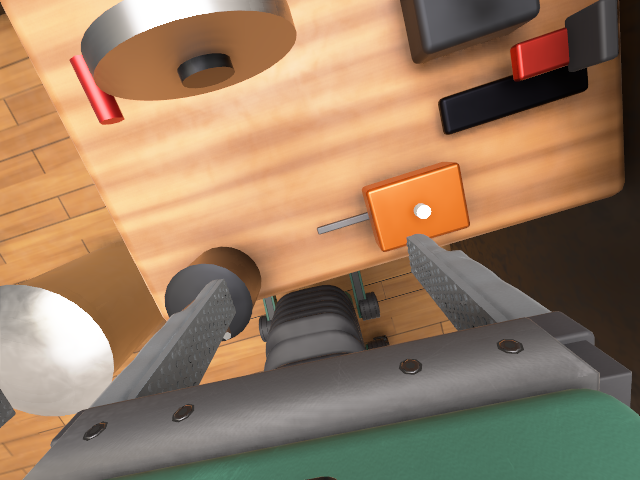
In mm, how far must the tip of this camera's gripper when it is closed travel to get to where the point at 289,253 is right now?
239

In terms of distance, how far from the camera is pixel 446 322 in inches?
52.64

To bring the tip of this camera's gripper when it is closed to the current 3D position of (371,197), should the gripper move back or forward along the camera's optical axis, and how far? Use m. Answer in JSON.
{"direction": "forward", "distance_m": 0.165}

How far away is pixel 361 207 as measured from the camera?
0.403 metres

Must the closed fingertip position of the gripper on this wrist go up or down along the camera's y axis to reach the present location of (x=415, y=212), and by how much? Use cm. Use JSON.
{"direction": "up", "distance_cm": 5.3}

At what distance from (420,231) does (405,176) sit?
0.067 m

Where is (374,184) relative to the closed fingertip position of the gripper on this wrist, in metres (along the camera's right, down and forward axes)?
(0.068, -0.090, 0.188)

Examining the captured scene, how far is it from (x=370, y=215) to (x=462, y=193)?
10.7 cm

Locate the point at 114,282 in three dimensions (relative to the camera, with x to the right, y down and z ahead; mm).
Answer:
(-649, 134, 959)

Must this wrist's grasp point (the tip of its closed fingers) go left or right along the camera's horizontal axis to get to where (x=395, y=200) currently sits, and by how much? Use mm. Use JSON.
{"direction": "right", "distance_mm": 88}

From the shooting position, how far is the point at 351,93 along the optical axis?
1.195 ft

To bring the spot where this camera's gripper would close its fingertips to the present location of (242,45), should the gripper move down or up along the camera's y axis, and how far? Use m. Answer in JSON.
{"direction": "up", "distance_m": 0.144}

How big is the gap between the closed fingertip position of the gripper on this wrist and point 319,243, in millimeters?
232

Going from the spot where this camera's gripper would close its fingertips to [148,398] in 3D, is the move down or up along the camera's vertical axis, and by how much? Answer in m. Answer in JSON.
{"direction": "down", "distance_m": 0.017}

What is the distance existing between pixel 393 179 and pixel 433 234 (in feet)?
0.266

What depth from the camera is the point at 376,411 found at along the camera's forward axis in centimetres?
5.5

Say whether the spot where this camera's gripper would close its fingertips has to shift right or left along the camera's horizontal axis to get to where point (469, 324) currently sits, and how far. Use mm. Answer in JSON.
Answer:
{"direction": "right", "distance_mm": 55}

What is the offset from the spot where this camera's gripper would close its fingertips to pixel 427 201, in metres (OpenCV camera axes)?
(0.125, -0.066, 0.167)

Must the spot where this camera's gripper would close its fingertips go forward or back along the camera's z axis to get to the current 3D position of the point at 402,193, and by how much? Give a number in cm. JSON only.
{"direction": "forward", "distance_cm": 16.4}

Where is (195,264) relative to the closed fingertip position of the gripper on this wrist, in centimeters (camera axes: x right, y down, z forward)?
(-14.4, 0.7, 17.0)
